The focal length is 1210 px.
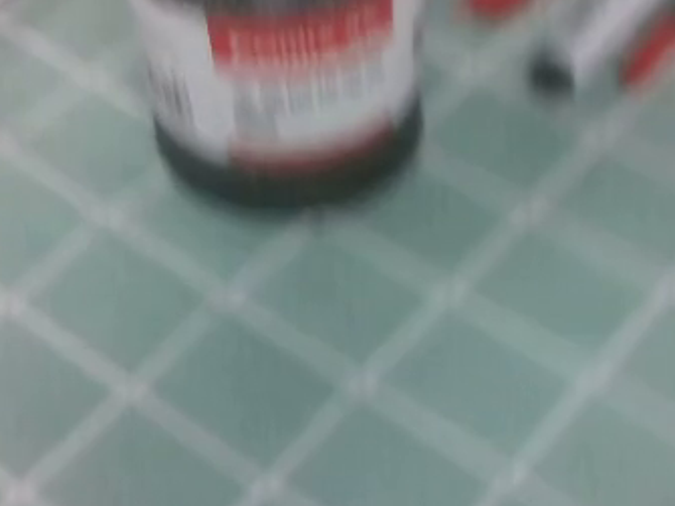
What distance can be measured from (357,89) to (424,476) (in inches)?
4.27

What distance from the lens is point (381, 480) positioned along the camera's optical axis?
1.036 feet

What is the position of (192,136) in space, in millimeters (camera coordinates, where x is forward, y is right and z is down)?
(357, -42, -34)

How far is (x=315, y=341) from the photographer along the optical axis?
0.346m

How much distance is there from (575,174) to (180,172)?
123 mm

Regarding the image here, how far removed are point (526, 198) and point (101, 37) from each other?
16.2 cm

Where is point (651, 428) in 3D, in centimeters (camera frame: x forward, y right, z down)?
(32.2, 8.4, 4.7)

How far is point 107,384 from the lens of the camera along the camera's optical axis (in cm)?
34.0

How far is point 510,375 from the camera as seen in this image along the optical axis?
33.5 centimetres

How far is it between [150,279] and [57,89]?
9.1cm

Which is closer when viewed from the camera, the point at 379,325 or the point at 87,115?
the point at 379,325

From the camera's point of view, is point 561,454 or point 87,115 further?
point 87,115

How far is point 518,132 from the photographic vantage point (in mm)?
397

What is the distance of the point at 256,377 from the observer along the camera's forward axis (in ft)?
1.112

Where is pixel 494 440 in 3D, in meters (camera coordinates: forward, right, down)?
(0.322, 0.042, 0.050)

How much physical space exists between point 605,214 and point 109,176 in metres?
0.156

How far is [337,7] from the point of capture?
31.8 centimetres

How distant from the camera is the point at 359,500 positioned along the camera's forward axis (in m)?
0.312

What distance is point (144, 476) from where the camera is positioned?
0.320m

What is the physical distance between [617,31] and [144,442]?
0.211 m

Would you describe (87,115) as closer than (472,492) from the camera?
No
